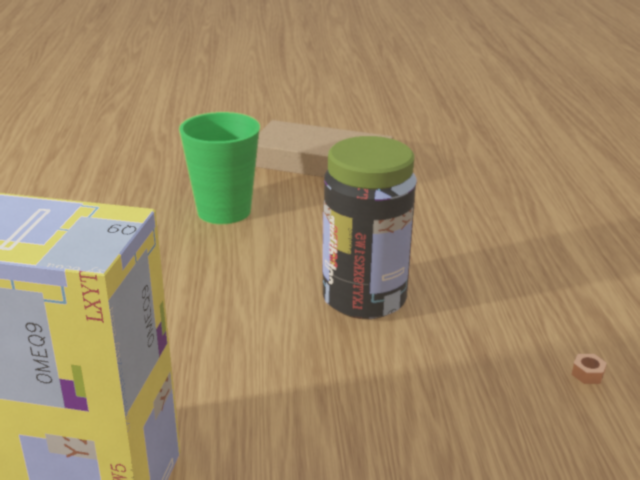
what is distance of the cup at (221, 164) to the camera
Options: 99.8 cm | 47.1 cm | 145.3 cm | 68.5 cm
68.5 cm
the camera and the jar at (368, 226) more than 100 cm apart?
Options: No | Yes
No
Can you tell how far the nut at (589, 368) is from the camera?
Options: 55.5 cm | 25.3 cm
55.5 cm
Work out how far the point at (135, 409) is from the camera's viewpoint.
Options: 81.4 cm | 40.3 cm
40.3 cm
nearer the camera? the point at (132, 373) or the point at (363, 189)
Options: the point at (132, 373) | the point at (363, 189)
the point at (132, 373)
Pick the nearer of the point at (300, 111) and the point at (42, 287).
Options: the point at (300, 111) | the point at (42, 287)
the point at (42, 287)
